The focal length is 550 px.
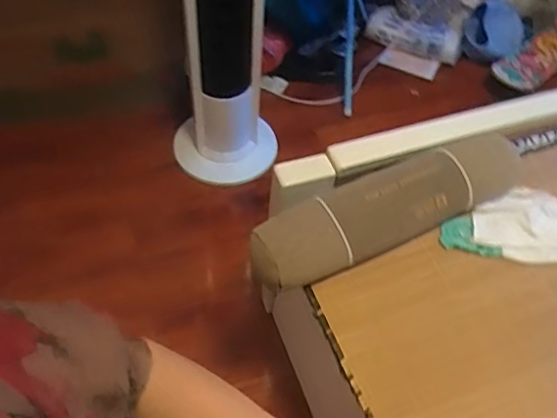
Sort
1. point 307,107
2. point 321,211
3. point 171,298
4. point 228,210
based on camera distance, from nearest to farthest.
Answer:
point 321,211, point 171,298, point 228,210, point 307,107

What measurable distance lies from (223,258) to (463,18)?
109.7 centimetres

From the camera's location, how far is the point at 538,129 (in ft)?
3.451

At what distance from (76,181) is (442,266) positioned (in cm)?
114.1

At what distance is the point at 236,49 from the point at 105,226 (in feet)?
1.791

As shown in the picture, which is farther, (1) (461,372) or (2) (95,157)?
(2) (95,157)

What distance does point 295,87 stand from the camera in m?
1.730

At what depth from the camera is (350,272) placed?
871mm

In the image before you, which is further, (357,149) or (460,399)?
(357,149)

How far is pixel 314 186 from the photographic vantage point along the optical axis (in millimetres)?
898

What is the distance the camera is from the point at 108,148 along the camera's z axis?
5.254 feet

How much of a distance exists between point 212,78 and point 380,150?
54.4 cm

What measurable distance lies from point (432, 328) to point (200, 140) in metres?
0.901

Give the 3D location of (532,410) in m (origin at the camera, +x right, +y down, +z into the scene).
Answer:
(0.349, 0.279, 0.759)

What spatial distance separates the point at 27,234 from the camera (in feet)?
4.508

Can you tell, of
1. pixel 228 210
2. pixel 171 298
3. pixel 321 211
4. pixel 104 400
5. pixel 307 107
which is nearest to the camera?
pixel 104 400

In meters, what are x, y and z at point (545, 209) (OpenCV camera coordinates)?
(0.454, 0.002, 0.945)

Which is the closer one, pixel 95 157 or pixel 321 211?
pixel 321 211

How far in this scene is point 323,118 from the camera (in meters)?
1.664

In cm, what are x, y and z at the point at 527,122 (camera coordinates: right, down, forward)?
(44.9, -15.6, 100.7)

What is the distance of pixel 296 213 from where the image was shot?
0.853 metres

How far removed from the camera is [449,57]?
174.2 cm

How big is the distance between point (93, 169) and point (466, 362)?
1.205m
